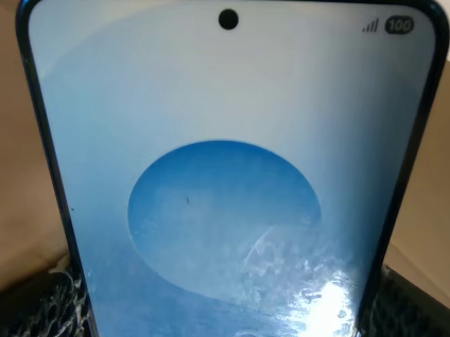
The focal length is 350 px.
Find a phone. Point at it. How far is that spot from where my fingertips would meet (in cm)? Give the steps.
Where the fingertips would meet: at (225, 280), depth ≈ 9.5 cm
Phone: at (234, 98), depth ≈ 6.5 cm
Ahead = object depth - fingertip depth = 6.5 - 9.5 = -3.0 cm
Right of the fingertips ≈ 0.2 cm
Down from the fingertips ≈ -4.5 cm
Straight-line distance = √(ahead² + right² + down²) = √((-3.0)² + 0.2² + (-4.5)²) = 5.4 cm
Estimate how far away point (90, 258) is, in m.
0.08
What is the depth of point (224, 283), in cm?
8.6
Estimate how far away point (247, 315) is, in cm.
9.0
